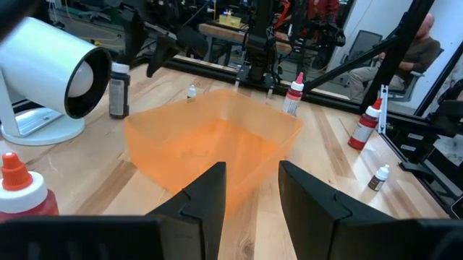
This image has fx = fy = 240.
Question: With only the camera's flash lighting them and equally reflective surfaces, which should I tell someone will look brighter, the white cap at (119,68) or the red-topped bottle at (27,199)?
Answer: The red-topped bottle

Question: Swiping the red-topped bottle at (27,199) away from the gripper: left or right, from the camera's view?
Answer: Left

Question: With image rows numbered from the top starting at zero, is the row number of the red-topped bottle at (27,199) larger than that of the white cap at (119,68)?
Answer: Yes

